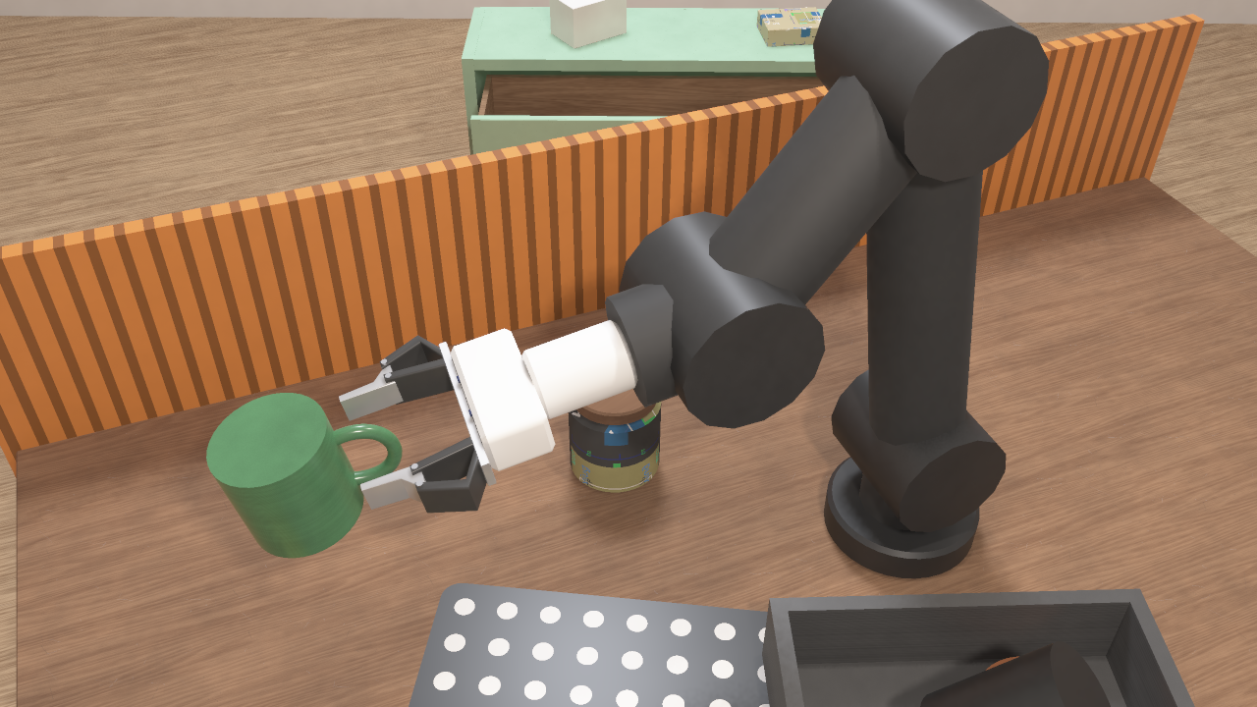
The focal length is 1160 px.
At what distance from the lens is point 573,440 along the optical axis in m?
1.09

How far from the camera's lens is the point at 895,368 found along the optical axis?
2.972 ft

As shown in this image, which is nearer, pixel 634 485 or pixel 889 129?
pixel 889 129

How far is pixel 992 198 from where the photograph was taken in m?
1.47

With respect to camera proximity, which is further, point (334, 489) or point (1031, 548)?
point (1031, 548)

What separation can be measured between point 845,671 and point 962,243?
0.37m

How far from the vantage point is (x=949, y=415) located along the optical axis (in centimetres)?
94.0

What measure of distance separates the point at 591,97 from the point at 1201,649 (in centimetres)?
110.3

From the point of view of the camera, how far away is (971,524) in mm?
1036

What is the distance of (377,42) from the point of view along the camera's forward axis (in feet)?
11.86

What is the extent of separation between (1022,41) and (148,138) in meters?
2.93

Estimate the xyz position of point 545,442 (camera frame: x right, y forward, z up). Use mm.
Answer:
(-55, 761, -58)

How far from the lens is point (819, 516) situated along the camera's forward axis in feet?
3.57

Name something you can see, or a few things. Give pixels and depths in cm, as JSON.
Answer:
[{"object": "mug", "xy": [294, 472], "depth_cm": 71.7}]

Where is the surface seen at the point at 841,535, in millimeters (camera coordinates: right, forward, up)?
(192, 1044, -164)

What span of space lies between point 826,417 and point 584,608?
342mm

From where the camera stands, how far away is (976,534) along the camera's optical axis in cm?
107.3

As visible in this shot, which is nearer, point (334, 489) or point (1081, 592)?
point (334, 489)
